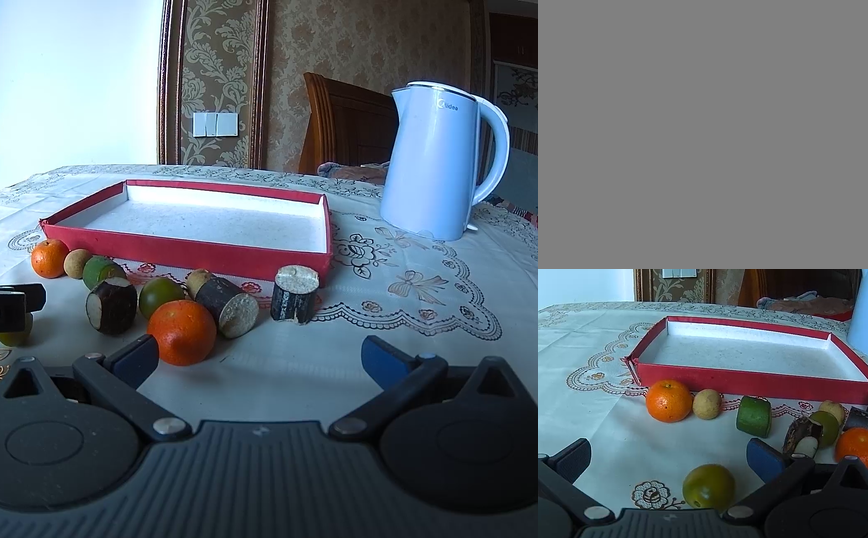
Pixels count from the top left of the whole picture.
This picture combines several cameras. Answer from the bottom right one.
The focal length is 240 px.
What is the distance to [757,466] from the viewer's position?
12.9cm

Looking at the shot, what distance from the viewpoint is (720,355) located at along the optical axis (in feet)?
1.19

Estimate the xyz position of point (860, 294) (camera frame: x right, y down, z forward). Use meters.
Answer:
(0.368, -0.230, 0.429)

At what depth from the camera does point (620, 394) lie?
0.848 ft

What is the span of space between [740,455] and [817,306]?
1424mm

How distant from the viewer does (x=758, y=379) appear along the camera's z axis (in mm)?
256

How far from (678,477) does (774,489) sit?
0.11 metres

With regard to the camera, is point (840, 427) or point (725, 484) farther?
point (840, 427)

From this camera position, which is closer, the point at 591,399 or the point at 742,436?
the point at 742,436

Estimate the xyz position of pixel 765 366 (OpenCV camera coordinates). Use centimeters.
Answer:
(9.0, -5.2, 34.2)

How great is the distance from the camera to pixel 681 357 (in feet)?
1.14

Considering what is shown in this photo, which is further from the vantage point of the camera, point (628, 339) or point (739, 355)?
point (628, 339)

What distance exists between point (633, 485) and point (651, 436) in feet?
0.18

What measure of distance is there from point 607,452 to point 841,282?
260.1 cm

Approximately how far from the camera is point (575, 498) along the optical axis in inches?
2.54

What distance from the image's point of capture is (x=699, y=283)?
1052 millimetres

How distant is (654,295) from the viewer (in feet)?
3.10

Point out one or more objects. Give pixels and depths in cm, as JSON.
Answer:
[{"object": "tan round fruit", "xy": [706, 404], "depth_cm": 22.5}, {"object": "green citrus", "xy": [709, 486], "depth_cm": 14.1}, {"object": "red tray", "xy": [754, 381], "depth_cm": 25.9}]
